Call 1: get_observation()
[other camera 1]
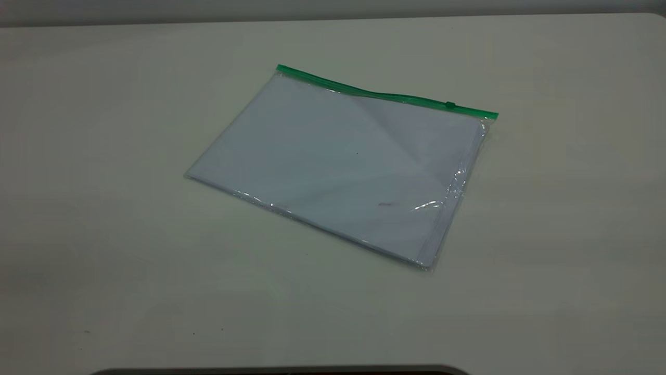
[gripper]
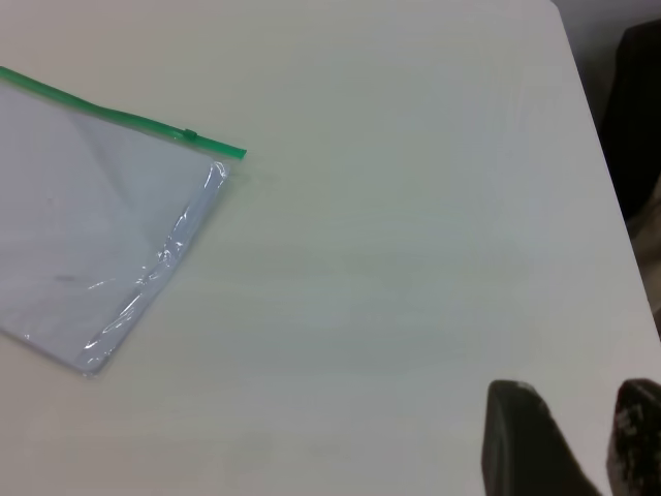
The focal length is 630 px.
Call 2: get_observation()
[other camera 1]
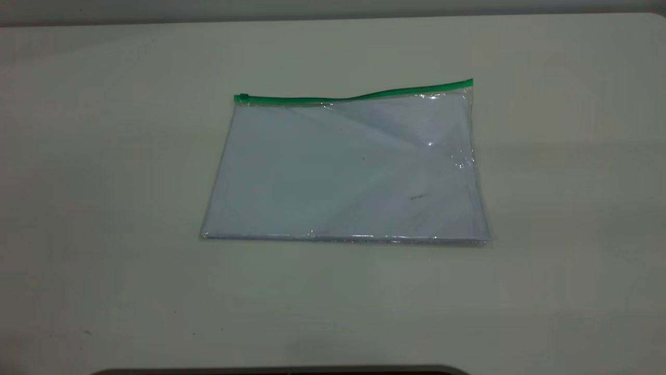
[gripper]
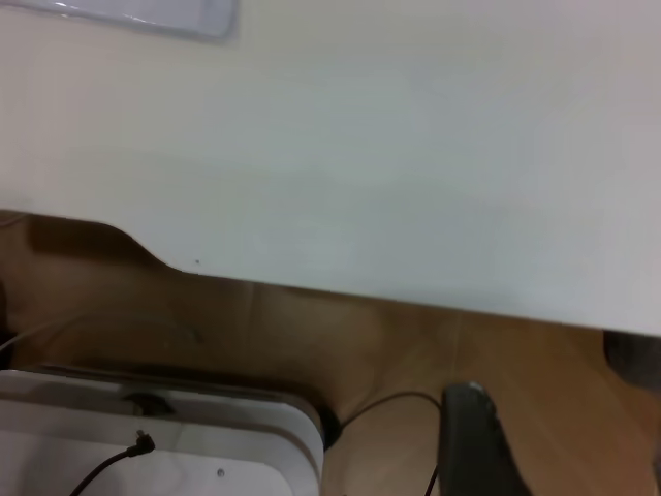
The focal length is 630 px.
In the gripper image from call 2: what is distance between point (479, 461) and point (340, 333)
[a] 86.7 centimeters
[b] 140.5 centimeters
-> [a] 86.7 centimeters
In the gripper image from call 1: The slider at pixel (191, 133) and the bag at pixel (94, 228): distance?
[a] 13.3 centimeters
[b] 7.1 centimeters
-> [a] 13.3 centimeters
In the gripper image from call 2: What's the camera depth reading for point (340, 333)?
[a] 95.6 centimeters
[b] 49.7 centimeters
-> [a] 95.6 centimeters
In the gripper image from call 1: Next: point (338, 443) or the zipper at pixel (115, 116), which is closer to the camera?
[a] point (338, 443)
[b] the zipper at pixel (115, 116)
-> [a] point (338, 443)
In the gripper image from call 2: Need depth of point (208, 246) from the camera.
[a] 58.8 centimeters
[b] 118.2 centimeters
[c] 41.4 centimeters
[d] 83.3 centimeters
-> [c] 41.4 centimeters
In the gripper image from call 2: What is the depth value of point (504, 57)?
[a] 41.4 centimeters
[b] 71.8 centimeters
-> [a] 41.4 centimeters
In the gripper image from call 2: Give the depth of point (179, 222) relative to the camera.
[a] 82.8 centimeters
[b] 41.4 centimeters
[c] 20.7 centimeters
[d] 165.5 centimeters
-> [b] 41.4 centimeters
